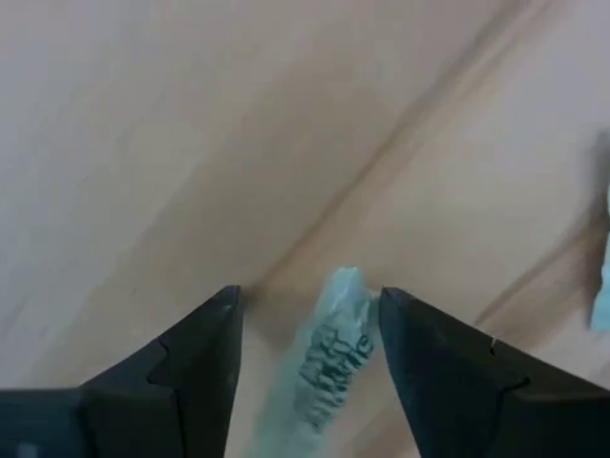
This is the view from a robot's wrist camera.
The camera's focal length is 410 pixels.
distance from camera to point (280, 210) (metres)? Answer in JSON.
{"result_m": 0.103}

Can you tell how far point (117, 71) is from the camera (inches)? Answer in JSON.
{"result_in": 3.5}

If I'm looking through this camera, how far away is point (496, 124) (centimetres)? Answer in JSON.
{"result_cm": 10.6}

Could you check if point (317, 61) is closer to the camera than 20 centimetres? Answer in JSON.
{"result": true}

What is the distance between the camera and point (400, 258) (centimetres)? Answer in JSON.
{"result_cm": 11.1}

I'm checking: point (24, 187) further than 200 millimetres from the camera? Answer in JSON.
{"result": false}

